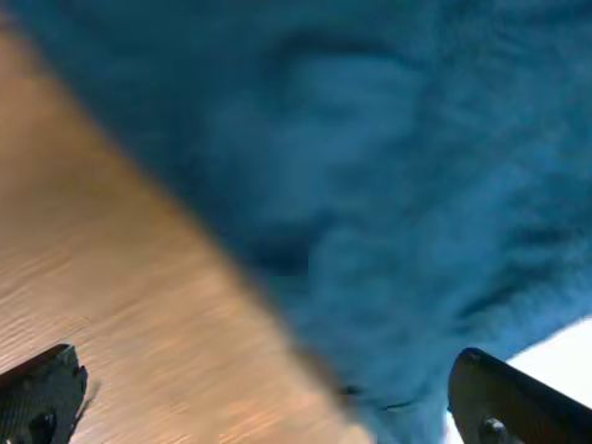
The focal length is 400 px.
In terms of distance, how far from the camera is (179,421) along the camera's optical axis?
17.2cm

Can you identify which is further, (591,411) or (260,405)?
(260,405)

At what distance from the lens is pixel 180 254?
6.13 inches

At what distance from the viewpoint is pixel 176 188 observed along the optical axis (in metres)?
0.150

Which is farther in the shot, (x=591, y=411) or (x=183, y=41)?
(x=183, y=41)

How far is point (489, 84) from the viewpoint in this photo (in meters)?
0.168

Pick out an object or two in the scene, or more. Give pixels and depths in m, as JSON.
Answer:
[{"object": "navy fabric", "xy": [369, 160], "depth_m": 0.164}]

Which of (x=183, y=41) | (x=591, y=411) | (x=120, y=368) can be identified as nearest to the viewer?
(x=591, y=411)

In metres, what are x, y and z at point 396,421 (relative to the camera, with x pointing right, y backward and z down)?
(0.048, -0.196, 0.096)

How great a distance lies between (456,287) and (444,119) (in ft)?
0.248

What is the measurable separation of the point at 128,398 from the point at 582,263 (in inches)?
8.51

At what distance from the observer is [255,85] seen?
14.8 cm

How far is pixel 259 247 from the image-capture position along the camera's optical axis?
162 millimetres

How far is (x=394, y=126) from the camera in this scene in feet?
0.536

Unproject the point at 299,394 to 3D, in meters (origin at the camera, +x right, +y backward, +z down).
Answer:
(0.001, -0.181, 0.078)

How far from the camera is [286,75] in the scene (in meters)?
0.149

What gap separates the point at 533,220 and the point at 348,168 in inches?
3.60

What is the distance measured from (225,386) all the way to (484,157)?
0.487 ft
